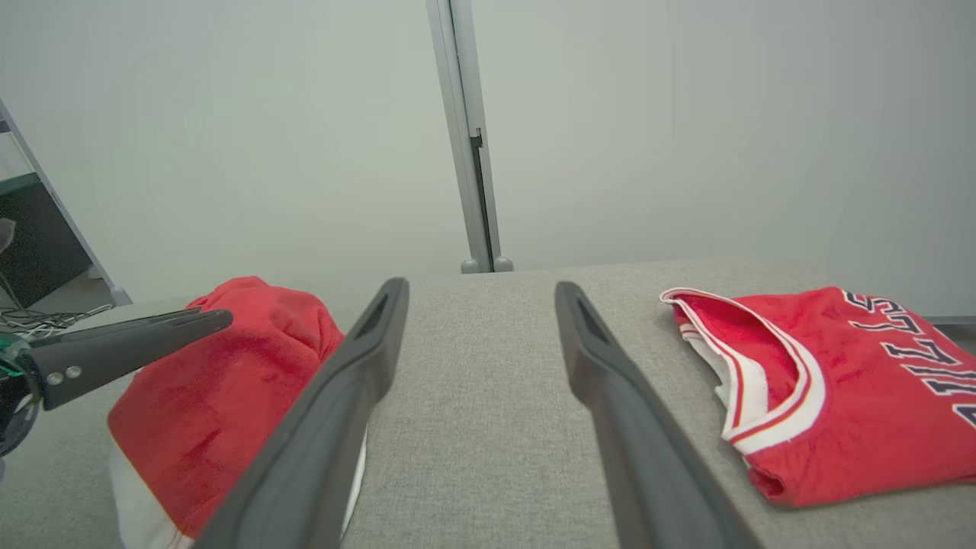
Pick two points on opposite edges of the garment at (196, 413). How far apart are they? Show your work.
True size ≈ 18.5 cm
Endpoints: (119, 520), (288, 289)
Apparent size = √((288 − 119)² + (520 − 289)²) = 286 px
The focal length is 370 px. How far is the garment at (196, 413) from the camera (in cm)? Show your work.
Distance from the camera = focal length × true size ÷ apparent size = 370 × 18.5 ÷ 286 = 23.9 cm
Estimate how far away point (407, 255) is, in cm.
79.7
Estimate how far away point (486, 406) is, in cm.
27.4
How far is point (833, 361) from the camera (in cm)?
24.1
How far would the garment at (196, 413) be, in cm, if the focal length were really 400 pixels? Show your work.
Distance from the camera = focal length × true size ÷ apparent size = 400 × 18.5 ÷ 286 = 25.9 cm
